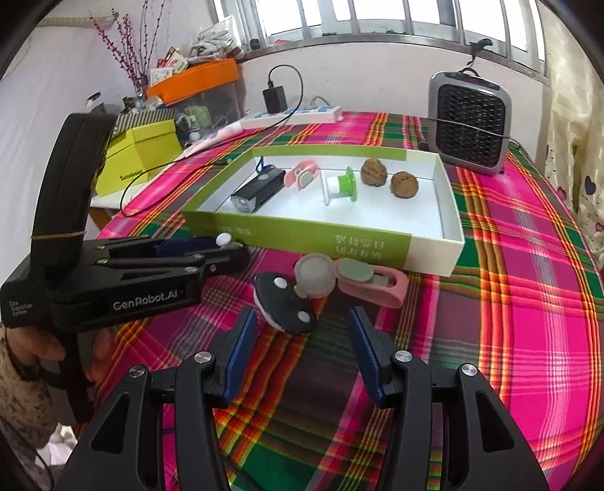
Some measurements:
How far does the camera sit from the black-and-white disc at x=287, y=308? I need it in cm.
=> approx. 13.1 cm
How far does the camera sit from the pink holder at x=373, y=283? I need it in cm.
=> approx. 13.5 cm
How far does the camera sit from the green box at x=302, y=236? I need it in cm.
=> approx. 16.7 cm
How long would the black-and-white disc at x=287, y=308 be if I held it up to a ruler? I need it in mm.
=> approx. 46 mm
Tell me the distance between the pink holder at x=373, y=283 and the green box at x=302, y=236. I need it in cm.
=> approx. 6.2 cm
